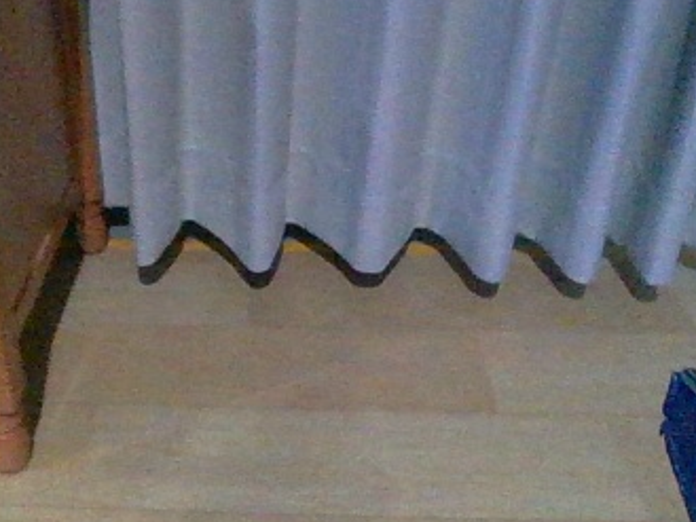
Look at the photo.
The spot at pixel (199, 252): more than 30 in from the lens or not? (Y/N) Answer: Y
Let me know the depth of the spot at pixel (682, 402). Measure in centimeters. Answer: about 10.4 cm
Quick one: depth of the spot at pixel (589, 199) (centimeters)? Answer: about 90.3 cm
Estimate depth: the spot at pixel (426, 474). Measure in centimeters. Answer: about 80.5 cm
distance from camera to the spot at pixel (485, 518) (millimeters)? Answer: about 770 mm
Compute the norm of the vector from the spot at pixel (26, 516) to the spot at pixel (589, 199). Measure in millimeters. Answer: about 628 mm
